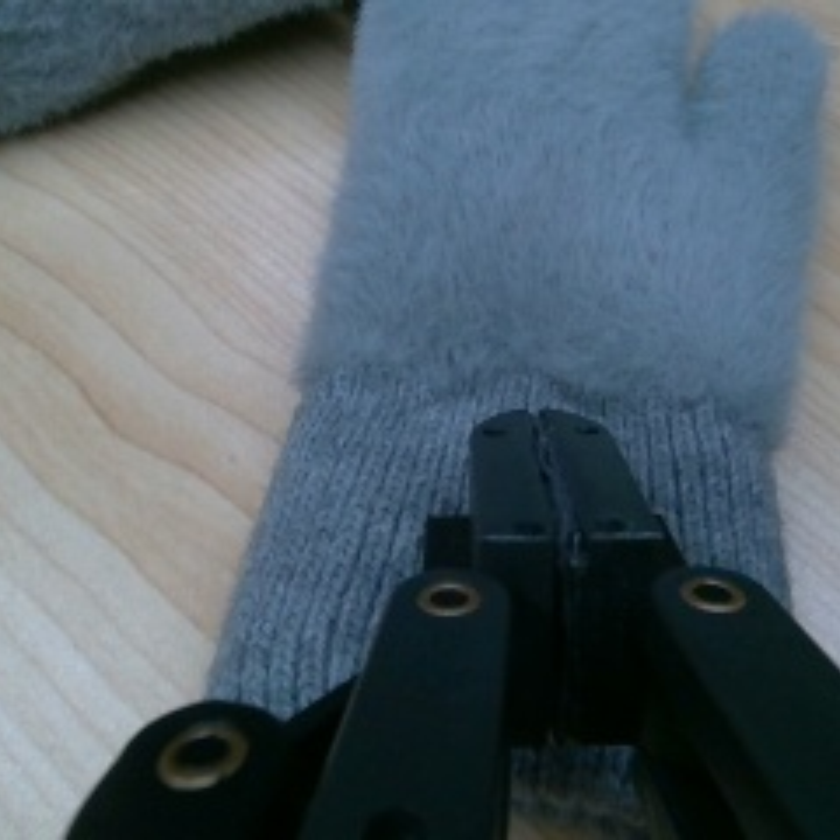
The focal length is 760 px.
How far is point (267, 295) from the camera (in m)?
0.160
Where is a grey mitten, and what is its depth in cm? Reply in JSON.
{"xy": [575, 229], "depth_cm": 15.2}
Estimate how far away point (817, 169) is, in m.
0.166
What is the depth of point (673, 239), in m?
0.150
